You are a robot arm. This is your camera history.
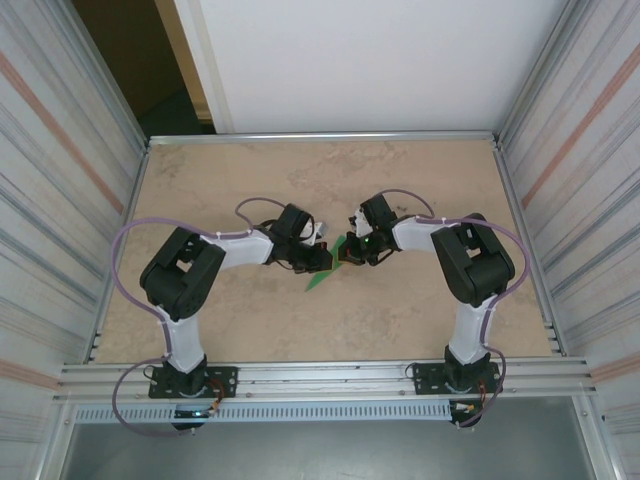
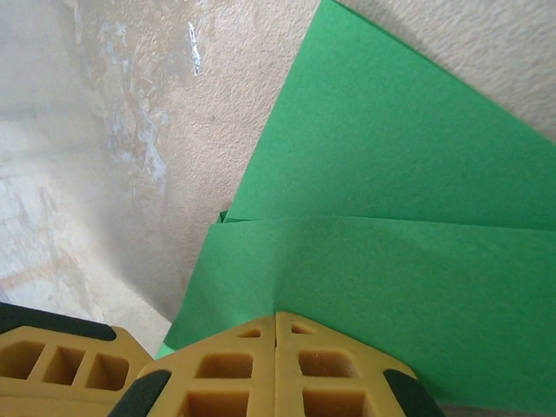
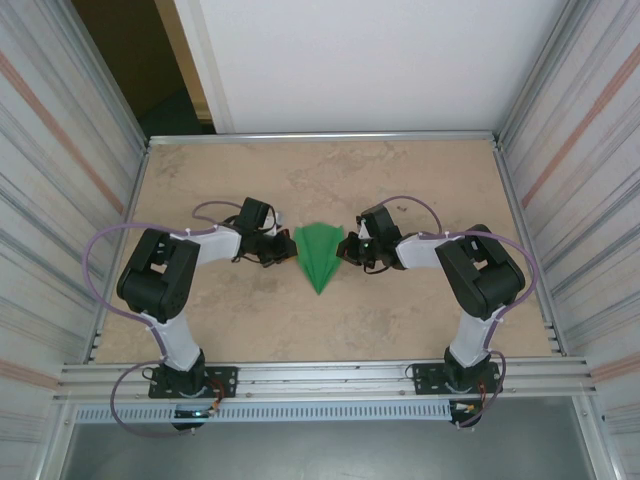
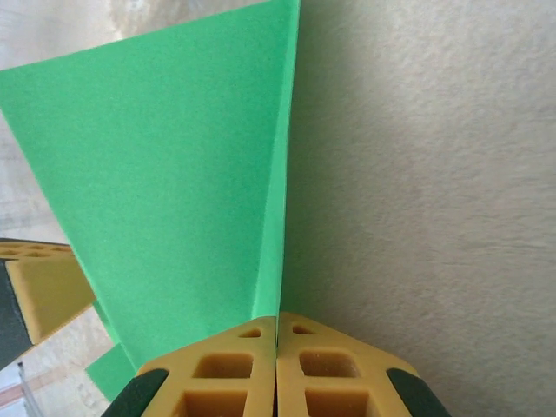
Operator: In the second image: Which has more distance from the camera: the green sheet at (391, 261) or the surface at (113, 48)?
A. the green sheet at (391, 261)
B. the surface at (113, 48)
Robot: B
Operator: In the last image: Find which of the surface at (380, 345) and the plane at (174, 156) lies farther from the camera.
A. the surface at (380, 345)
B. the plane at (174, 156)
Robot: B
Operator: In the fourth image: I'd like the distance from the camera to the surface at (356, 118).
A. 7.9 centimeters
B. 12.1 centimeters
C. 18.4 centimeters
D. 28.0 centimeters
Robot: A
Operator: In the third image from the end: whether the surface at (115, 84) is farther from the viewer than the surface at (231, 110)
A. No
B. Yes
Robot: B
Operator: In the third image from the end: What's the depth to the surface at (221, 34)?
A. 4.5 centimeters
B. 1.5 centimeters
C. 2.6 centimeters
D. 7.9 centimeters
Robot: D
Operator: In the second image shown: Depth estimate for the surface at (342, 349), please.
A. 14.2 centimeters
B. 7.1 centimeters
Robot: B
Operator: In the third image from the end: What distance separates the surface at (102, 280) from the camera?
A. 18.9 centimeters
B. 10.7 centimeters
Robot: A
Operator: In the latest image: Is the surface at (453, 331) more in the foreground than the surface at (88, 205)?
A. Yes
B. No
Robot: A
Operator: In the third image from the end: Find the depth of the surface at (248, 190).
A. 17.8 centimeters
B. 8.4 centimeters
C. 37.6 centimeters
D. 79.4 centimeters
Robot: B
